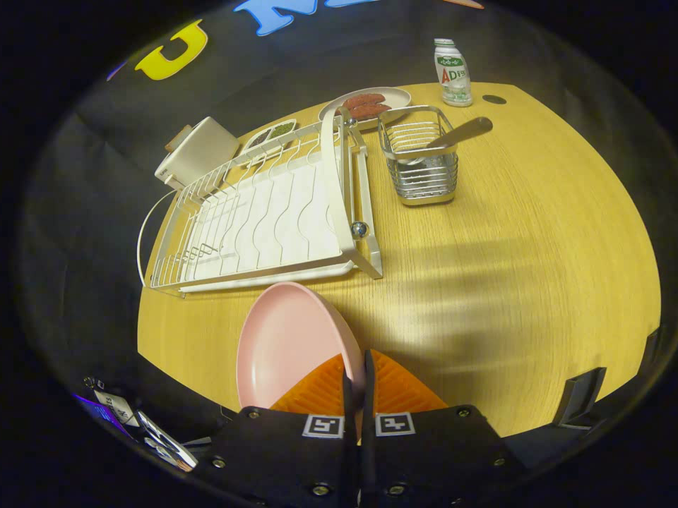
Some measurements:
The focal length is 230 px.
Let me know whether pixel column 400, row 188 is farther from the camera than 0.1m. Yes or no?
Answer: yes
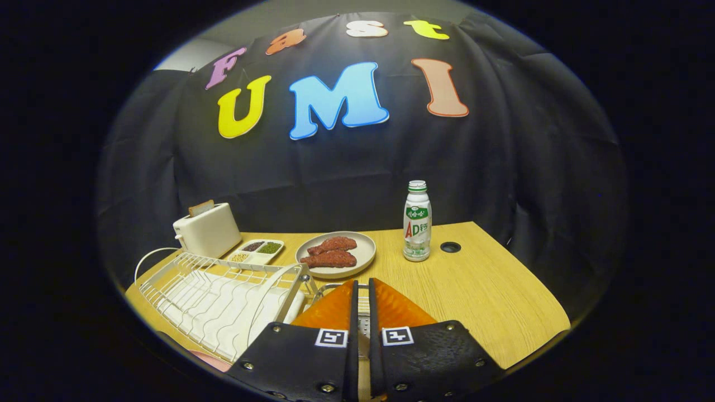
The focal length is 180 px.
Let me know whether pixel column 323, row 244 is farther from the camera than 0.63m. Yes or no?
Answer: no
